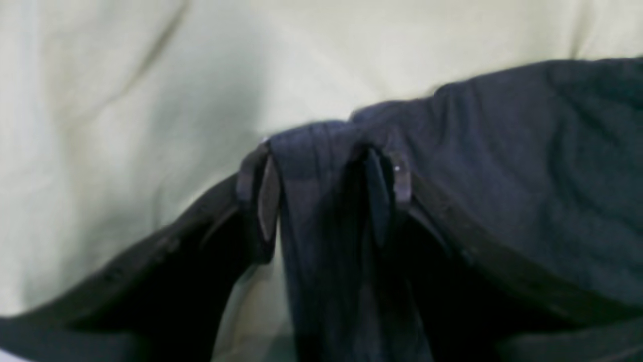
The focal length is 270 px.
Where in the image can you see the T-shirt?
(527,166)

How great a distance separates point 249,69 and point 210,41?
0.020 metres

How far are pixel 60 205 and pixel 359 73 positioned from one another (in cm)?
14.2

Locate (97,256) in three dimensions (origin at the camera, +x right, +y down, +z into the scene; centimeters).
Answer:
(-9.8, 3.1, 11.6)

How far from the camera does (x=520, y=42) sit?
0.437 ft

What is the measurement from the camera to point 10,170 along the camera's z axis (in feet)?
0.368

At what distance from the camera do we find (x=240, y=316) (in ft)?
0.388

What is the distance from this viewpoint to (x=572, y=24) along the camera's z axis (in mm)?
134

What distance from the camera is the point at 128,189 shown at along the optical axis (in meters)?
0.116

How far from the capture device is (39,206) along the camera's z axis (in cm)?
11.3

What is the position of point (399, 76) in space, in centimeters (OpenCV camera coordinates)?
(3.4, -5.0, 12.8)

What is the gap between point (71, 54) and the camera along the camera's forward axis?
0.379ft

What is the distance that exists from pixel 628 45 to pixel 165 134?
230mm

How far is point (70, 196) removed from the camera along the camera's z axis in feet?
0.374

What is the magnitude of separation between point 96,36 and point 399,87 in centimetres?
13.6
